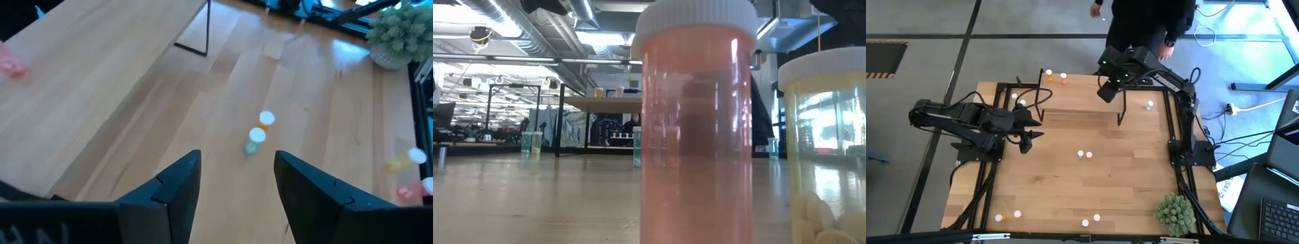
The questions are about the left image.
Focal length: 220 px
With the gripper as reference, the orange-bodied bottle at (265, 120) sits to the right.
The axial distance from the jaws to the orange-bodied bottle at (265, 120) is 267 mm.
